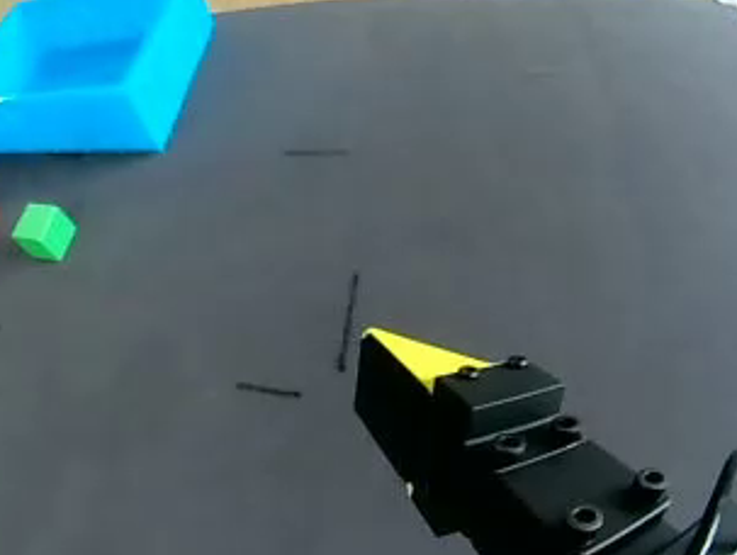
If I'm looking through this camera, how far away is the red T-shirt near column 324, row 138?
I'd need a view that shows the red T-shirt, and this one doesn't.
At what distance from the camera does the surface at column 205, row 157 appear?
35.5 centimetres
At which pixel can you see the green cube, and how far away, in centimetres?
column 42, row 232, 30.3 centimetres
